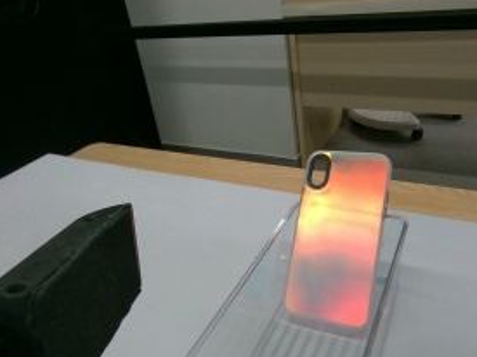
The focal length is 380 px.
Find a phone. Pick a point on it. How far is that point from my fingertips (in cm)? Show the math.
Where the fingertips would meet: pixel (308, 215), depth ≈ 11.2 cm
Phone: pixel (354, 219), depth ≈ 30.9 cm
Ahead = object depth - fingertip depth = 30.9 - 11.2 = 19.7 cm
Right of the fingertips ≈ 5.4 cm
Down from the fingertips ≈ 1.5 cm
Straight-line distance = √(ahead² + right² + down²) = √(19.7² + 5.4² + 1.5²) = 20.5 cm
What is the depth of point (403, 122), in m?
1.81
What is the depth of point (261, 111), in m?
1.64
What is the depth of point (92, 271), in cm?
7.3
